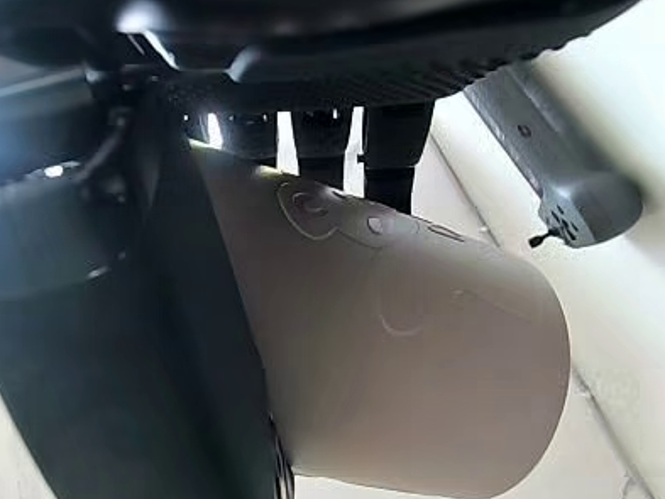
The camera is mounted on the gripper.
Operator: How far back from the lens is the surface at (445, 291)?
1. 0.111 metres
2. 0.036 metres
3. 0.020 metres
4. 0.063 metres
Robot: 1.
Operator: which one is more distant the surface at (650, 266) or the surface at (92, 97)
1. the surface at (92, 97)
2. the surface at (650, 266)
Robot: 2.
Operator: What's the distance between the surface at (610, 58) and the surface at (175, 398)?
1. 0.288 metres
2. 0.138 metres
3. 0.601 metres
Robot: 1.
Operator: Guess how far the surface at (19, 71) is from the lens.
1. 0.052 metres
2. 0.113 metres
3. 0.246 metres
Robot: 1.
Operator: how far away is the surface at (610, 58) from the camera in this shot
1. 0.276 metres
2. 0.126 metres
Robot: 1.
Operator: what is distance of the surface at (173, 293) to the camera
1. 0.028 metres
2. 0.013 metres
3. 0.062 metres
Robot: 3.
